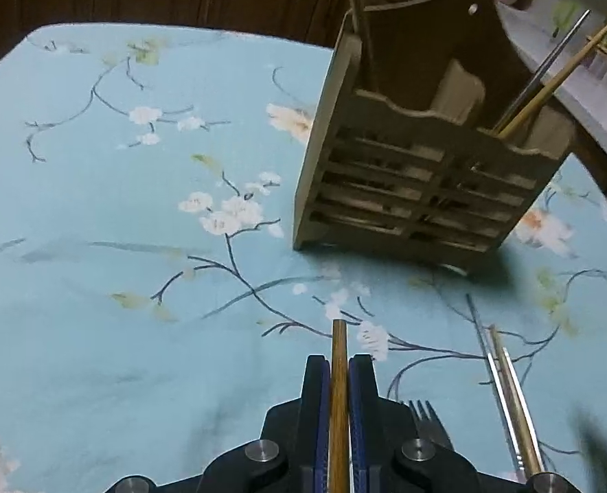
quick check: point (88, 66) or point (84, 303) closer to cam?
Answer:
Point (84, 303)
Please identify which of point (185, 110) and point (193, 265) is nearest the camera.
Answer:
Point (193, 265)
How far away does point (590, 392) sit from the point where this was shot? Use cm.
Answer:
27.9 cm
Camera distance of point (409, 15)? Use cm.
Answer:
24.6 cm
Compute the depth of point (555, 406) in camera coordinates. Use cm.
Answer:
26.5 cm
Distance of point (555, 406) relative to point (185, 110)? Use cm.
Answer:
40.9 cm
